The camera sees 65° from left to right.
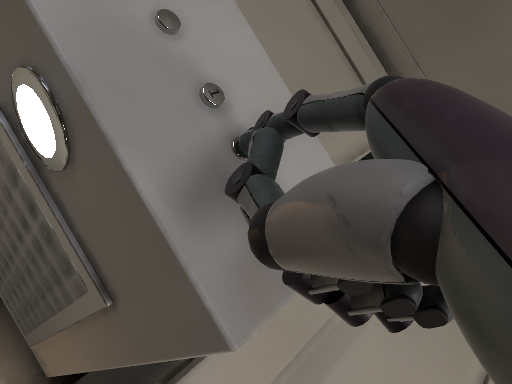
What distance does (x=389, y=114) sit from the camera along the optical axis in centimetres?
10.5

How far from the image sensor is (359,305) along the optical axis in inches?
5.36

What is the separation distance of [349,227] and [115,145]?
0.133 m

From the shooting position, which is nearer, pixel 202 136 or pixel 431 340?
pixel 202 136

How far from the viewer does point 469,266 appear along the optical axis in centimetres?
6.6

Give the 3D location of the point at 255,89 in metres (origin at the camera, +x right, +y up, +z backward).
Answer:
(0.000, 0.066, -0.257)

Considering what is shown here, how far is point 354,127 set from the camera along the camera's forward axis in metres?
0.142

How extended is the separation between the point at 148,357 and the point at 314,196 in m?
0.205

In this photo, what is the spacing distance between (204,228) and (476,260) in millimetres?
145

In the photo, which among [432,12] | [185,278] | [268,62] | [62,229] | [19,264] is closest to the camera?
[185,278]

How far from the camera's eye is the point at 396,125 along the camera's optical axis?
0.329 feet

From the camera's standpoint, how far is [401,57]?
0.684m

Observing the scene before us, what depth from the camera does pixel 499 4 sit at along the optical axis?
571 millimetres

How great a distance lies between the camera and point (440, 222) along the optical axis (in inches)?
3.02

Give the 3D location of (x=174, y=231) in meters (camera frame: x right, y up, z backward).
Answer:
(-0.038, -0.018, -0.187)

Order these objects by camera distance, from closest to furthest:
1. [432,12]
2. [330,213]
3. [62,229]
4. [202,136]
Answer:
[330,213] → [202,136] → [62,229] → [432,12]

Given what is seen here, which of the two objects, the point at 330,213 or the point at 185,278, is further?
the point at 185,278

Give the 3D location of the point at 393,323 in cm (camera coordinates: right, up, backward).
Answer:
(4.8, -4.6, -14.2)

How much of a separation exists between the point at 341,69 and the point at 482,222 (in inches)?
22.82

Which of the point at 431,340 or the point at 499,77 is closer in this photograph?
the point at 431,340

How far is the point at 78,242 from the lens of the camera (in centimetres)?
25.7

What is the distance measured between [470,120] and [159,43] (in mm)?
184

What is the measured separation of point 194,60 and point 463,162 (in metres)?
0.189
